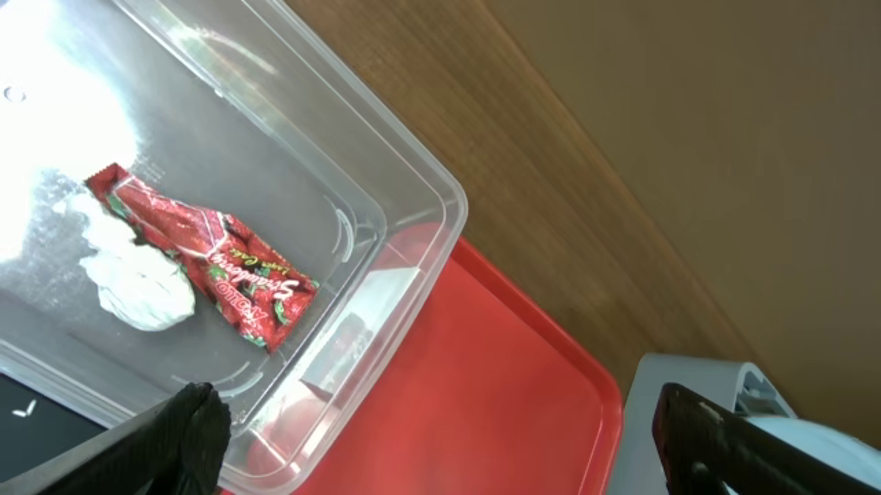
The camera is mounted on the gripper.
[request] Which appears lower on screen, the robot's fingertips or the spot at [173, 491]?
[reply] In the image, the spot at [173, 491] appears lower than the robot's fingertips.
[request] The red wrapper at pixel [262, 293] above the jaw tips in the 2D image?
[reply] Yes.
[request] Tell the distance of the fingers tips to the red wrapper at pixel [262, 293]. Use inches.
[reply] Estimated at 8.3 in.
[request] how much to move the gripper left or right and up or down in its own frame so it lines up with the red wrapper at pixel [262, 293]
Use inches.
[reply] It's 4.3 in left and 2.9 in down in the gripper's frame.
